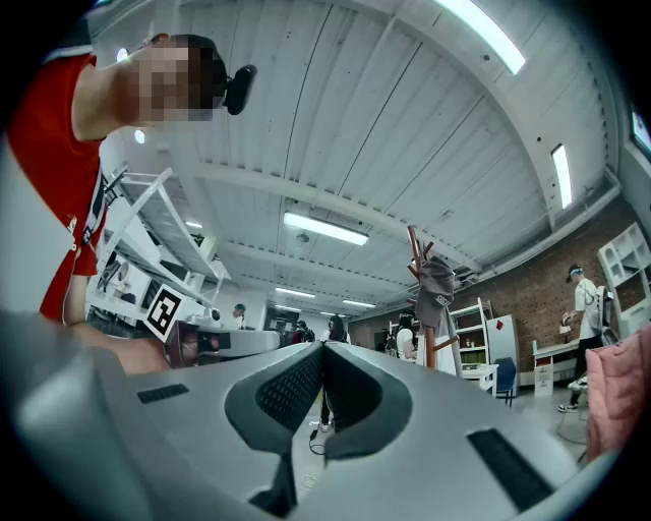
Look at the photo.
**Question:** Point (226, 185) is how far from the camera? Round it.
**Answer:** 190 centimeters from the camera.

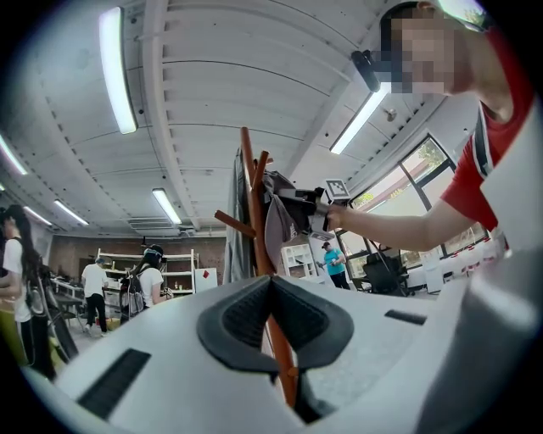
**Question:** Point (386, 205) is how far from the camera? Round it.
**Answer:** 255 centimeters from the camera.

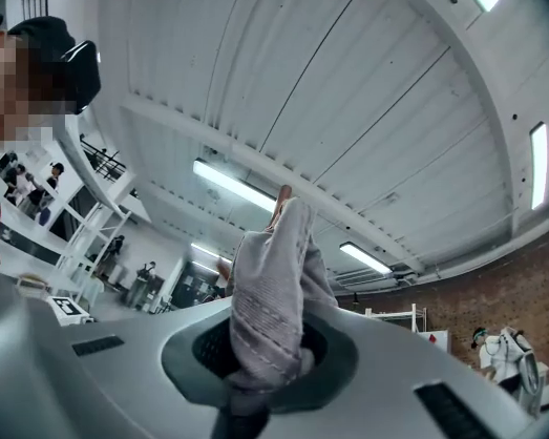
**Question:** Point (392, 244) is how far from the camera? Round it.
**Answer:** 220 centimeters from the camera.

